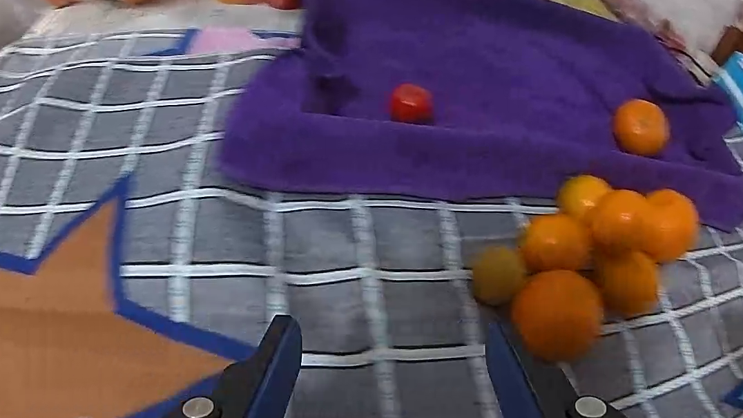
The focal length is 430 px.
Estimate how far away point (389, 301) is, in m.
0.178
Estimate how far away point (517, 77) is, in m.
0.299
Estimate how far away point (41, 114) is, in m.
0.193
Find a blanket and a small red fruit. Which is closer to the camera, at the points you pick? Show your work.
Blanket: pixel (54, 331), depth ~ 13.5 cm
Small red fruit: pixel (409, 103), depth ~ 23.2 cm
Compare the depths: 13.5 < 23.2
Closer: blanket
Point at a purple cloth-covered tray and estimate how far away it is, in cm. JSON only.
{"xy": [469, 56], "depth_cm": 30.4}
